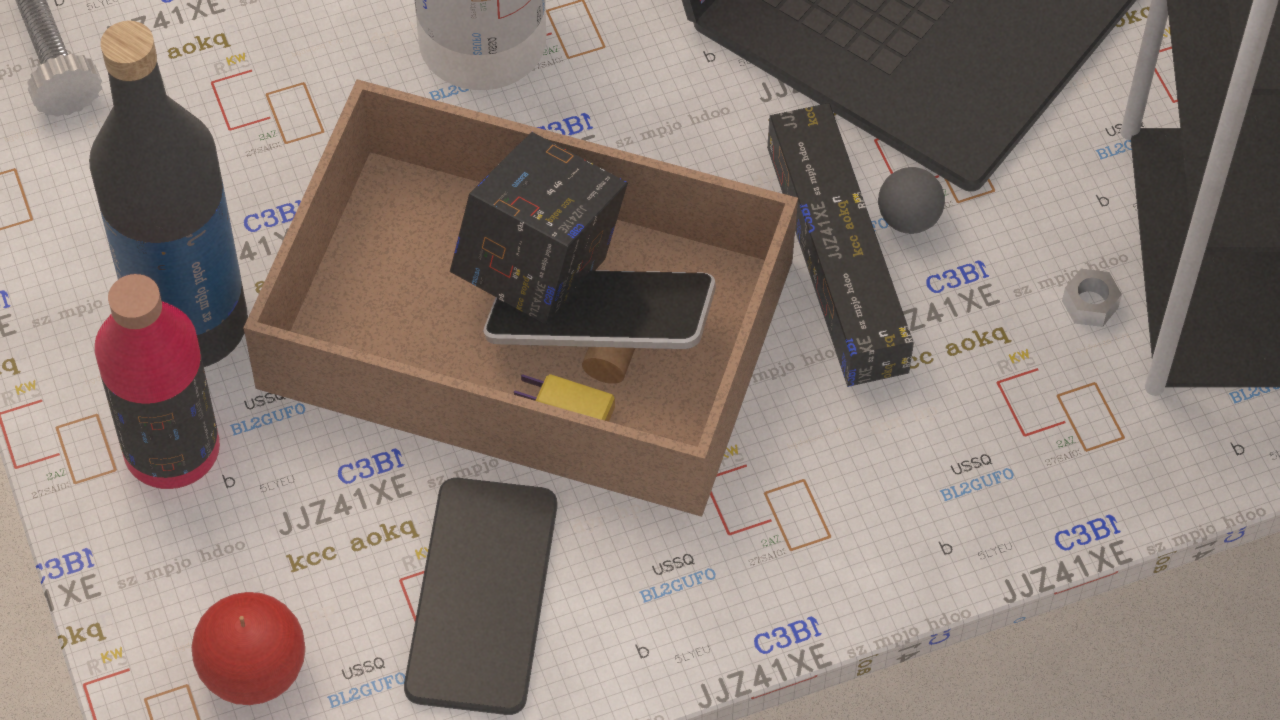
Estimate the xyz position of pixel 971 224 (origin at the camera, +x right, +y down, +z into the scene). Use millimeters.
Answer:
(220, -90, 2087)

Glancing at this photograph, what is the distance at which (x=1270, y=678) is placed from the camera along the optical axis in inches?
112.63

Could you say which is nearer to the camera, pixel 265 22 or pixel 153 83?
pixel 153 83

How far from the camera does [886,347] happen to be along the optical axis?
6.535ft

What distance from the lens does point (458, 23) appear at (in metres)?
2.079

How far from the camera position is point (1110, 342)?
2.041m

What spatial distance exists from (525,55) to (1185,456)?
0.517 metres

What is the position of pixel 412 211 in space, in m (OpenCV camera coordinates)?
(-0.151, -0.098, 2.087)

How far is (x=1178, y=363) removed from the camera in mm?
2027

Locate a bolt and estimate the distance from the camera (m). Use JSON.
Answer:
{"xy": [57, 68], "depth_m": 2.091}

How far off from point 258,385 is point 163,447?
0.327 feet

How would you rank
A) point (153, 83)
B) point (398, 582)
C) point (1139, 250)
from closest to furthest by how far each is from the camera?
point (153, 83)
point (398, 582)
point (1139, 250)

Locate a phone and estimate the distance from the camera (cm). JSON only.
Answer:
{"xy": [481, 596], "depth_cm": 193.5}

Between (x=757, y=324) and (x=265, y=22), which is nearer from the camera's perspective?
(x=757, y=324)

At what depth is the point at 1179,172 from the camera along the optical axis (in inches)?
82.79

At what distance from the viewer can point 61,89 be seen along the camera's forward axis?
82.80 inches

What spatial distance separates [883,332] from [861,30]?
26.0 cm

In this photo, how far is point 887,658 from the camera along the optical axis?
1.940 m

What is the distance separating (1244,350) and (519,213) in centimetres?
47.8
